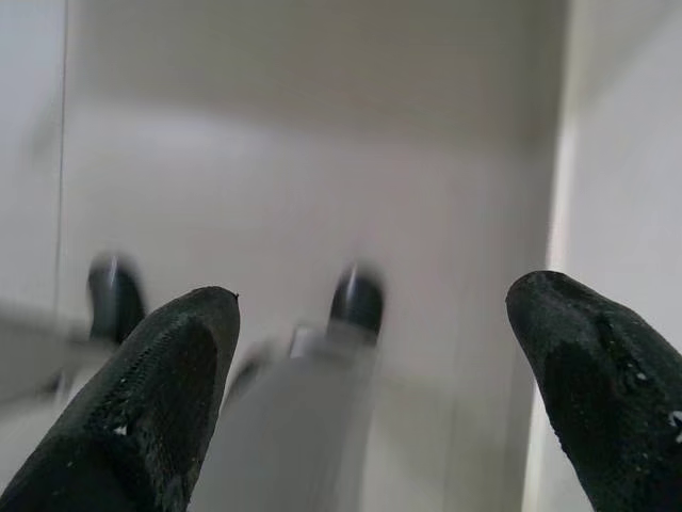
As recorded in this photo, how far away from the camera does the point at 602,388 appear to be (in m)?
0.068

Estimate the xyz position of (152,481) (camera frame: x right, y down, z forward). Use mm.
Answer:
(-28, 34, 64)

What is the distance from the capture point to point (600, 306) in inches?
2.85

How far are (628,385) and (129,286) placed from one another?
702 millimetres

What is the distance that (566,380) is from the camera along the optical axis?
0.255 feet

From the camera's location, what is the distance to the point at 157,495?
0.212 ft

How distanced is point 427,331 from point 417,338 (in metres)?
0.019

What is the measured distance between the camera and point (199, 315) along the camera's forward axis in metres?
0.082

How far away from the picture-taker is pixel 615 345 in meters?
0.066

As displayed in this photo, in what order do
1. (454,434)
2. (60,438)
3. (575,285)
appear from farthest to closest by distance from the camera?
(454,434)
(575,285)
(60,438)

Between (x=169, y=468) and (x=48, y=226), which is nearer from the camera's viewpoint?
(x=169, y=468)

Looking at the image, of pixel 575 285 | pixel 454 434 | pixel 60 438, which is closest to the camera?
pixel 60 438

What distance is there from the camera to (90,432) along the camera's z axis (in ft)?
0.190

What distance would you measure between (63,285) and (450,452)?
64.7cm

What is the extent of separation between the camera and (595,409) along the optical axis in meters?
0.071

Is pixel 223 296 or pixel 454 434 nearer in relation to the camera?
pixel 223 296

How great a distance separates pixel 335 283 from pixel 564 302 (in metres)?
0.547

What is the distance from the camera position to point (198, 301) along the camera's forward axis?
0.286 feet

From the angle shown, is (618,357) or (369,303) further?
(369,303)

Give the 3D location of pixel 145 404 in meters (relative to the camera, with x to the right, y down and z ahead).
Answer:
(-0.028, 0.023, 0.063)

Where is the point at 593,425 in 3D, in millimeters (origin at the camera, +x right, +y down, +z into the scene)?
(42, 29, 71)

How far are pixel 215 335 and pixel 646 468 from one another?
7.4cm
